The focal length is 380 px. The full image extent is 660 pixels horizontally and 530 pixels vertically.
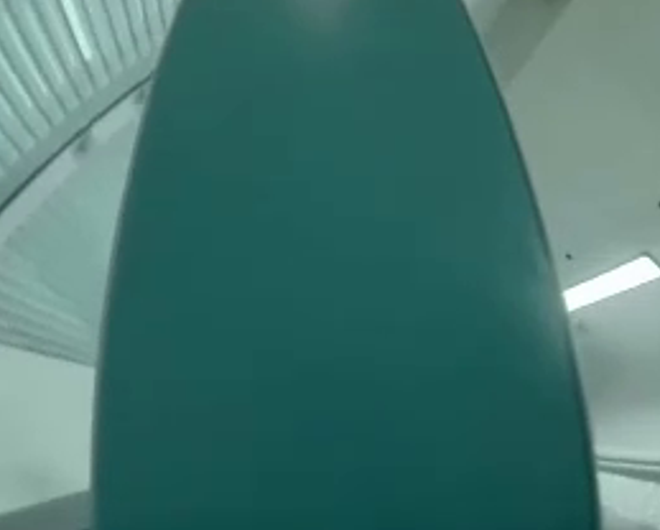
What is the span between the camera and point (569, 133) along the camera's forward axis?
2.27m

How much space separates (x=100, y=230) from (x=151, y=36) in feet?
0.99

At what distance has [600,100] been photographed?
194.6cm

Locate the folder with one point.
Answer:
(337,368)

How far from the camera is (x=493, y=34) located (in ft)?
7.02

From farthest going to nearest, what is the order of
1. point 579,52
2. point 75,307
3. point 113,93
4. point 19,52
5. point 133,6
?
point 579,52, point 75,307, point 113,93, point 133,6, point 19,52

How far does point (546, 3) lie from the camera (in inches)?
69.97

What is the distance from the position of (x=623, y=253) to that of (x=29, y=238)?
3.48 meters

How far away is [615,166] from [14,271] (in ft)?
9.85

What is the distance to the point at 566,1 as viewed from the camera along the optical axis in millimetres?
1678

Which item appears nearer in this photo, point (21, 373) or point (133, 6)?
point (133, 6)

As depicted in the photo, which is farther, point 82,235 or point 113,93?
point 82,235

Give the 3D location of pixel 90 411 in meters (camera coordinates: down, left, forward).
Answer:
(0.220, 0.361, 0.508)

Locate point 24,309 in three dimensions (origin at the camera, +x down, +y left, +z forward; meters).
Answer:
(0.067, 0.461, 0.493)

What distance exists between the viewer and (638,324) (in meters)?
2.71

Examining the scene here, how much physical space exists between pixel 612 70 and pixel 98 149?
2.52 m

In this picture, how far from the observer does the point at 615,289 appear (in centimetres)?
220.0

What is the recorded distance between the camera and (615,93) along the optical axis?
6.052 feet
